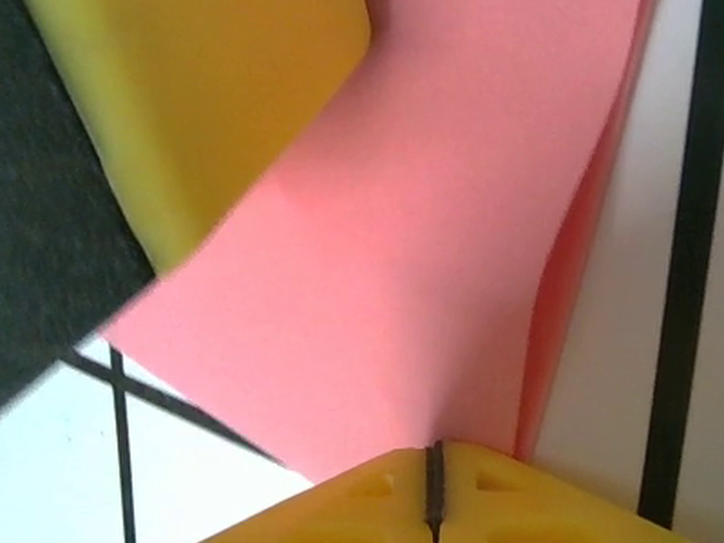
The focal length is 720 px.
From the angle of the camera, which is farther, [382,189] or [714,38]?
[382,189]

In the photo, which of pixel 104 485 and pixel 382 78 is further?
pixel 104 485

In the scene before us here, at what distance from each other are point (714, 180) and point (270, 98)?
0.147 ft

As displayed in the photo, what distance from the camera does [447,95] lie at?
3.27 inches

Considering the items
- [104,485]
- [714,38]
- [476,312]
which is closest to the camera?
[714,38]

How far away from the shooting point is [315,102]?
77 mm

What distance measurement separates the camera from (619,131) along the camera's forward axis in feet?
0.236

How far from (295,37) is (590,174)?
0.035 m

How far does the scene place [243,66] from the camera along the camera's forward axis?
0.225ft

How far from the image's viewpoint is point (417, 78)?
0.085 metres

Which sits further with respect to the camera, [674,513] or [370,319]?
[370,319]

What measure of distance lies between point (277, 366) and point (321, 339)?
0.036 ft

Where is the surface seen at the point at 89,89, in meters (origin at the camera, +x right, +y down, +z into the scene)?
(-0.022, -0.015, 0.059)

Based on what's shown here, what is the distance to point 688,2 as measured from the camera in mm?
65

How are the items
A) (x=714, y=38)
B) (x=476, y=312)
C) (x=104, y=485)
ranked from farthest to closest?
(x=104, y=485)
(x=476, y=312)
(x=714, y=38)

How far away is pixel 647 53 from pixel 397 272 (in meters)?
0.041

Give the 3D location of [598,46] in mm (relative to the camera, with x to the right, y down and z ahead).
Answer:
(25, -23, 71)

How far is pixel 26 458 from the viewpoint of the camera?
0.568 ft

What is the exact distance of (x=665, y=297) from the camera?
73 mm

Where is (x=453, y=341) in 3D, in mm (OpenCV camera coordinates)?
(12, 9, 91)

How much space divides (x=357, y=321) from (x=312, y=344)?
0.033 feet

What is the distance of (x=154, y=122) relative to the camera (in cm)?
6.2
